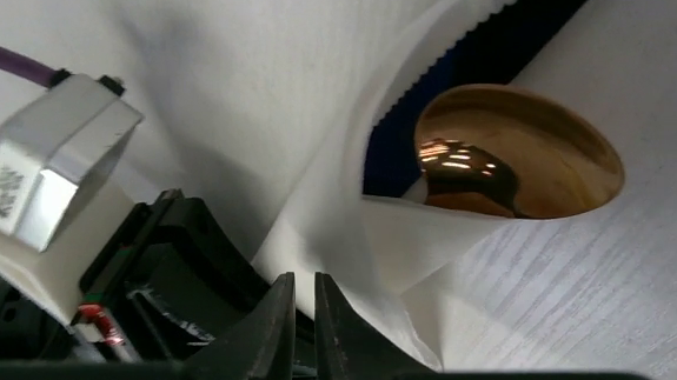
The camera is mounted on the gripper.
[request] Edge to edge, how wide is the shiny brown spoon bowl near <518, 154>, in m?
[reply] I'd estimate 0.028 m.
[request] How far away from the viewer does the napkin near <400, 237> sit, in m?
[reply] The depth is 0.131 m.
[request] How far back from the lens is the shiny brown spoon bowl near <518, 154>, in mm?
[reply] 94 mm, roughly.
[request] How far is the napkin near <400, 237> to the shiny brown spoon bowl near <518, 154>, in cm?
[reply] Just about 4.5 cm.
